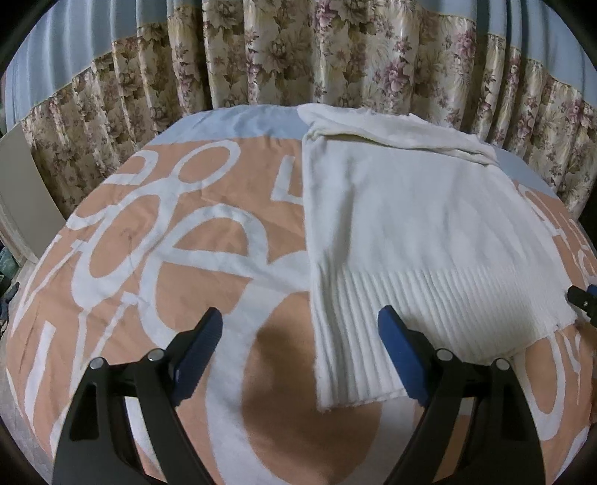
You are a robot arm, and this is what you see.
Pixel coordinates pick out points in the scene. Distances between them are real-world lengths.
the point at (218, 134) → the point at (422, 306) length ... 0.416 m
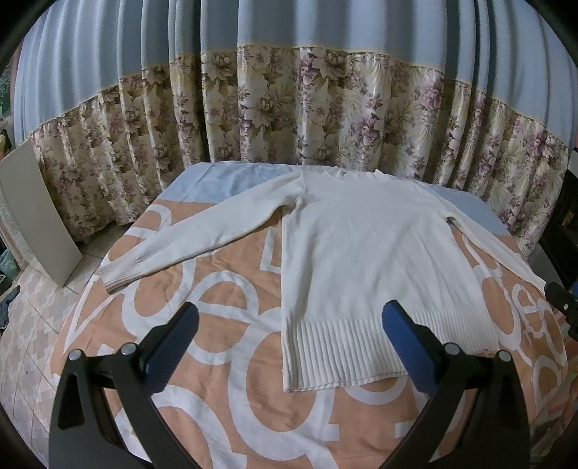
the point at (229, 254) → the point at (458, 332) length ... 0.395 m
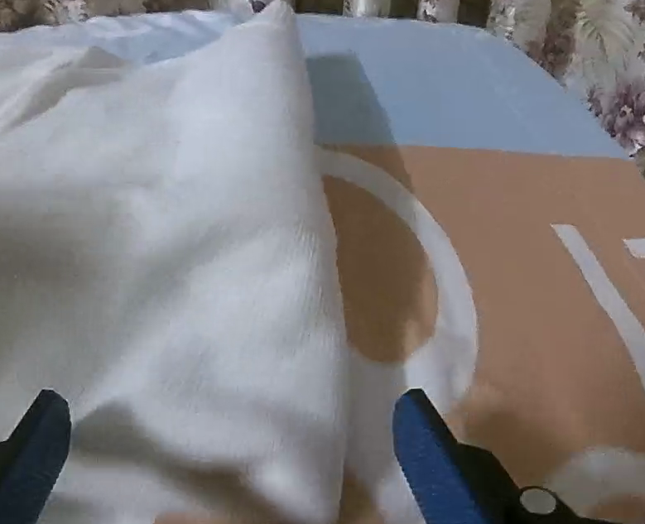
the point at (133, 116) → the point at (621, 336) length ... 0.229 m
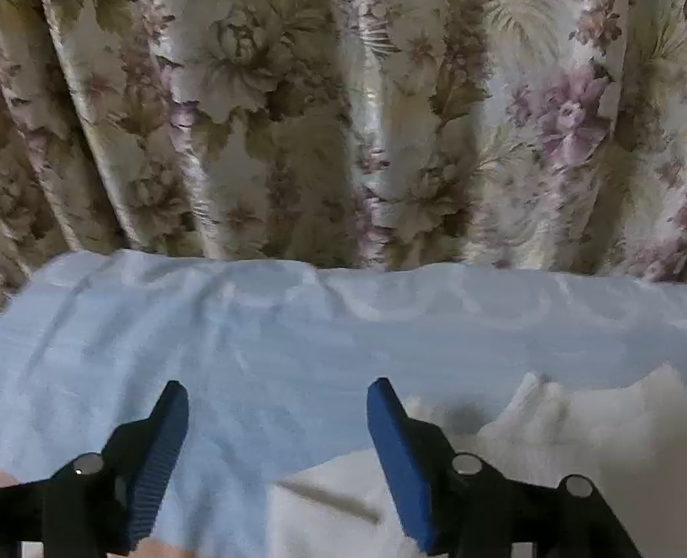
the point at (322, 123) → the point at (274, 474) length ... 0.440 m
